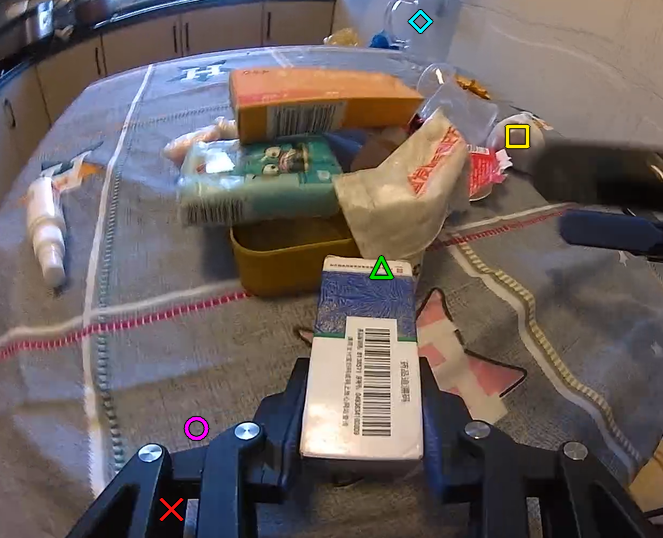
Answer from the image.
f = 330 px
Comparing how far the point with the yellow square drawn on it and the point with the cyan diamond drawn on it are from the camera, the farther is the point with the cyan diamond drawn on it.
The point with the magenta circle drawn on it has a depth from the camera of 11.0 centimeters.
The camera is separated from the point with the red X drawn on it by 5.6 centimeters.
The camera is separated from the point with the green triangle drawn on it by 12.4 centimeters.
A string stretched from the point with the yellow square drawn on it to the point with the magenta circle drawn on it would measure 30.9 centimeters.
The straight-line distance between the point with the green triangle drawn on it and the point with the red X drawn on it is 10.6 centimeters.
